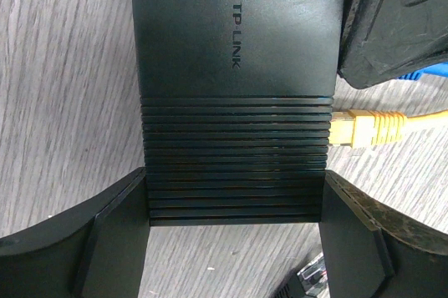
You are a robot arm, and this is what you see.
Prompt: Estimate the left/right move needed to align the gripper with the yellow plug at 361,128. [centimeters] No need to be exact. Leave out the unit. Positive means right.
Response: 5

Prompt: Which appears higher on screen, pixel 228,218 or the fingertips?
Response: the fingertips

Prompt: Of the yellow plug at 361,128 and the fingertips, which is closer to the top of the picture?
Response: the yellow plug at 361,128

